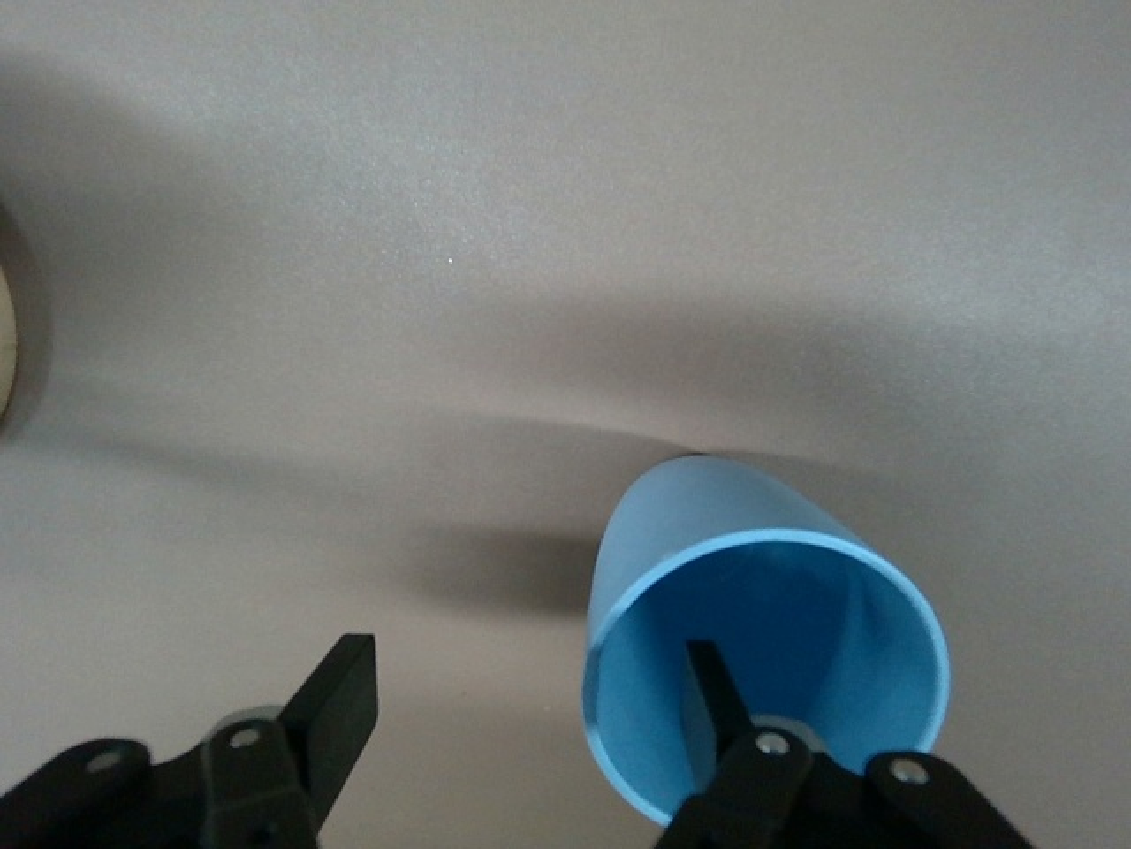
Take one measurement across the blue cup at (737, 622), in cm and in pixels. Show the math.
Actual size ≈ 6.8 cm
Edge pixels: (585, 664), (905, 577)
Size in the image = √((905 - 585)² + (664 - 577)²) = 332 px
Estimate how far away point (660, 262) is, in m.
0.226
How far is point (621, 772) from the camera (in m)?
0.147
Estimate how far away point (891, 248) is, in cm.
22.4
